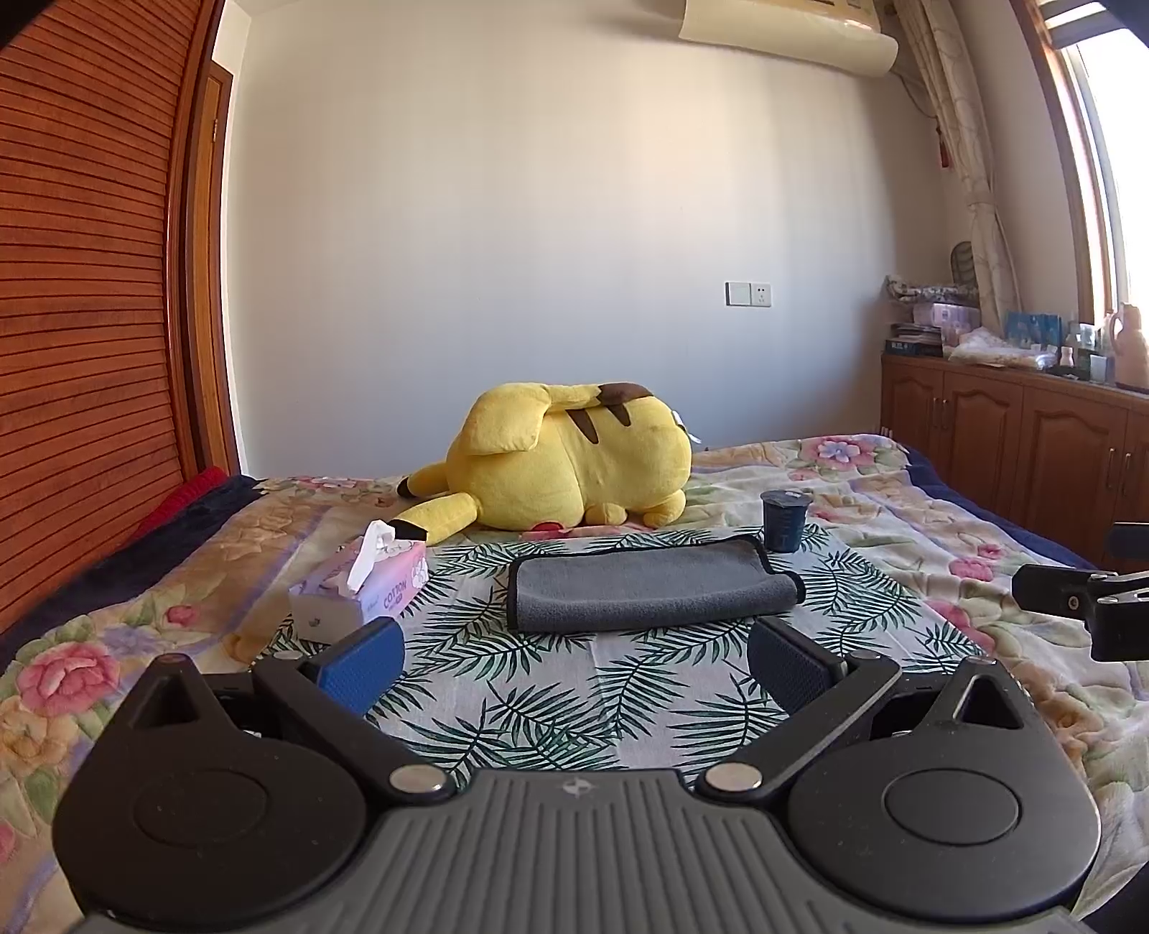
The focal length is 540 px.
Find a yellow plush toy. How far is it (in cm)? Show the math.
Location: (536, 452)
Edges: (536, 383), (546, 521)
Apparent span = sqrt((546 - 536)^2 + (521 - 383)^2) = 138 px
Physical span ≈ 21.6 cm
Depth = focal length * physical span / apparent span = 540 * 21.6 / 138 = 84.5 cm
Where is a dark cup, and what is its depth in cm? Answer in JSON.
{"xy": [783, 507], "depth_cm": 63.4}
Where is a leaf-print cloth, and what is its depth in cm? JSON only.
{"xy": [656, 698], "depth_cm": 39.2}
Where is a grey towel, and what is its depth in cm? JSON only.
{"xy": [684, 585], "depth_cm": 55.3}
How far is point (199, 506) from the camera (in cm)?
75.0
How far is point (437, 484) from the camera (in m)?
0.928
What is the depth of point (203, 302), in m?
1.464
